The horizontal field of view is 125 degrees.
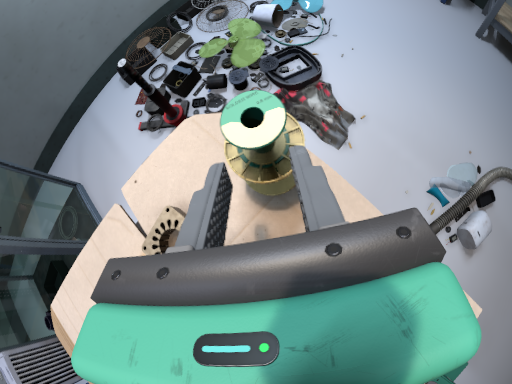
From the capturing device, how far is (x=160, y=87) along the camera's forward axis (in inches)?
44.71

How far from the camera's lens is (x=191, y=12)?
1.18 meters

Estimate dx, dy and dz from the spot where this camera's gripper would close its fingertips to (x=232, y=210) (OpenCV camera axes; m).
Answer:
(-0.030, 0.038, 0.121)

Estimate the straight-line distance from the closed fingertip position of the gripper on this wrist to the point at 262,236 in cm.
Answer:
12.8

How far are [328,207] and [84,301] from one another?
0.42 m

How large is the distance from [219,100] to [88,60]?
3.101ft

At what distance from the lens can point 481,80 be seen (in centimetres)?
80.2

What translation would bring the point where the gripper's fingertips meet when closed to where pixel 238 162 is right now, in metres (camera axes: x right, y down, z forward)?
(-0.018, -0.011, 0.060)

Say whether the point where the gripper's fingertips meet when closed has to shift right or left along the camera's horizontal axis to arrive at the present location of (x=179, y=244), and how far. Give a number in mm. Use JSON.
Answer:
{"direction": "left", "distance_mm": 34}

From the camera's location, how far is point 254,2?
44.27 inches

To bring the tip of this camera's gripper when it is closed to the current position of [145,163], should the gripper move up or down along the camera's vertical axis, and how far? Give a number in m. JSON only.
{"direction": "up", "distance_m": 0.025}

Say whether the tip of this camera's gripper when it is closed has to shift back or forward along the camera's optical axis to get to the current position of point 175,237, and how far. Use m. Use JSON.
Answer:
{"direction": "forward", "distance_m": 0.129}

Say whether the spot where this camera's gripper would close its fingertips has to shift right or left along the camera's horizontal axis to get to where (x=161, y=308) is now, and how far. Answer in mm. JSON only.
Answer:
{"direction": "left", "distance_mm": 28}

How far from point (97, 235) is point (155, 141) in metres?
0.87

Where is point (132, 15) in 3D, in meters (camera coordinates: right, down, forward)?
(-0.778, -1.111, 1.041)

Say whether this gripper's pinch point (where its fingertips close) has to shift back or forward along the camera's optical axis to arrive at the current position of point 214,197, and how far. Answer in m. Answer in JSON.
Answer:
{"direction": "back", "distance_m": 0.034}

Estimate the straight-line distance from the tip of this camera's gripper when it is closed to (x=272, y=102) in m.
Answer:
0.05

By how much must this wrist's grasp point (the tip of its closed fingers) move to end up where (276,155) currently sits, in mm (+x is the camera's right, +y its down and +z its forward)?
(16, -16, 51)

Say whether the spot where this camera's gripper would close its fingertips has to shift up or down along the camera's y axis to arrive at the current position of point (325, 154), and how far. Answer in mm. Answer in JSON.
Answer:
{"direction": "up", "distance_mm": 134}

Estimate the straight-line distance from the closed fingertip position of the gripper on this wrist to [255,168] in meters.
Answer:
0.06
